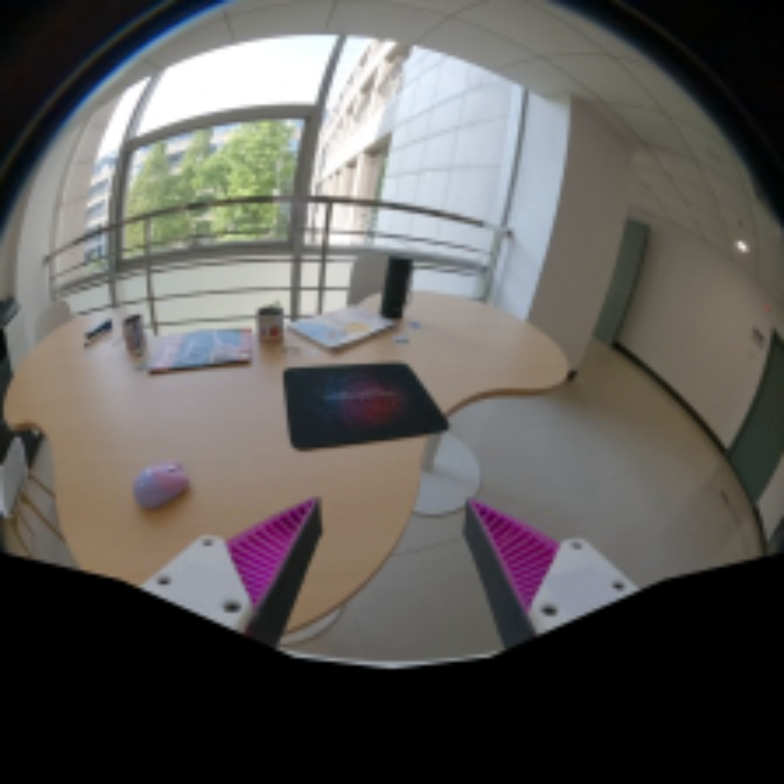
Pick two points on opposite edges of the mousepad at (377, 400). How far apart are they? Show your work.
Actual size: about 29.0 cm
Endpoints: (289, 410), (429, 395)
Apparent size = sqrt((429 - 289)^2 + (410 - 395)^2) = 141 px
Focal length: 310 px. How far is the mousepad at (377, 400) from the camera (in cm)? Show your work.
Depth = focal length * actual size / apparent size = 310 * 29.0 / 141 = 63.8 cm
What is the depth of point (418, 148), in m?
3.165
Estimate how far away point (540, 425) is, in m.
1.932
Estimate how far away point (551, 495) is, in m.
1.414
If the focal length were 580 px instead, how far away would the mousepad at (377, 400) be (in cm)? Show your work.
Depth = focal length * actual size / apparent size = 580 * 29.0 / 141 = 119.3 cm
